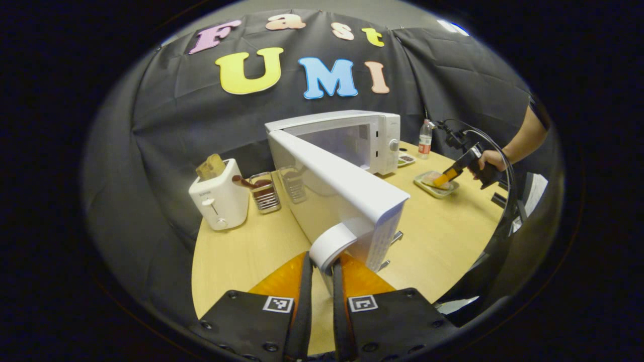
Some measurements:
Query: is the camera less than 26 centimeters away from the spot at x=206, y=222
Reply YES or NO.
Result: NO
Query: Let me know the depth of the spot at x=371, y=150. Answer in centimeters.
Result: roughly 53 centimeters
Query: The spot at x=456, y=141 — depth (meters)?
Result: roughly 0.35 meters
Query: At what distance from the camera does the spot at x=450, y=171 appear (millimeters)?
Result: roughly 402 millimeters
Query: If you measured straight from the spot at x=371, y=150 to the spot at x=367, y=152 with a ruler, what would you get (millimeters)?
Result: roughly 23 millimeters
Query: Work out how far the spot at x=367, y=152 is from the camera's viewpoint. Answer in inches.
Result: roughly 22 inches
